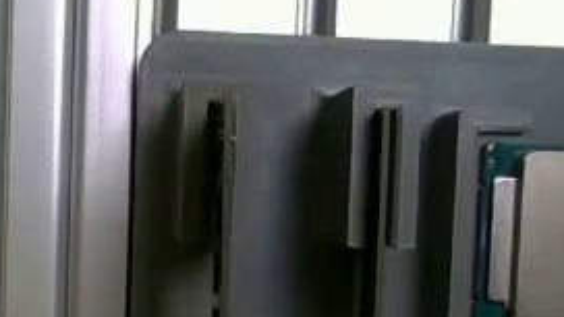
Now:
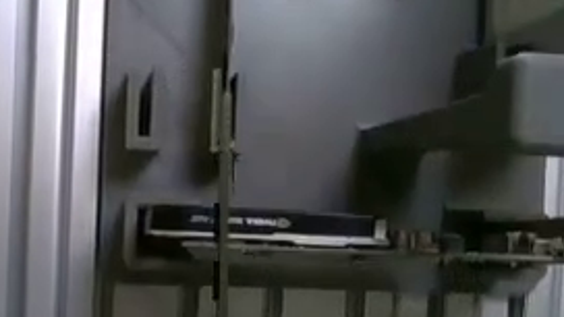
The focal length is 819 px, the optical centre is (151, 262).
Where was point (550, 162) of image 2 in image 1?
out of view
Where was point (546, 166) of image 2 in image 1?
out of view
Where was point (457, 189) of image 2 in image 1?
out of view
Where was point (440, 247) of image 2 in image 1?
out of view
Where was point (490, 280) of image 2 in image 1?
out of view
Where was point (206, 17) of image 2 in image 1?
out of view
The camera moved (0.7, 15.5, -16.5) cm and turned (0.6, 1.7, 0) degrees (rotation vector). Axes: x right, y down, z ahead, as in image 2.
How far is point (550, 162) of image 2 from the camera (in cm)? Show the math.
Same point in image 1: out of view, so can't triangulate
Depth by eye: about 38.9 cm
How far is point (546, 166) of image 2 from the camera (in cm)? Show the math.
Same point in image 1: out of view, so can't triangulate
Depth by eye: about 38.9 cm
